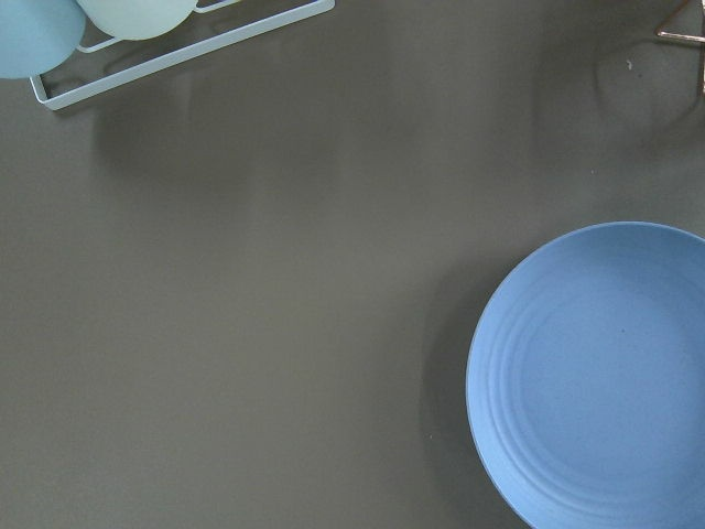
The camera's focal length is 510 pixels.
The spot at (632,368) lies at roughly 0.366 metres from the camera.
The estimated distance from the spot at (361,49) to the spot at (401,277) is 0.173 metres.
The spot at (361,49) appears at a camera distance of 0.384 metres.
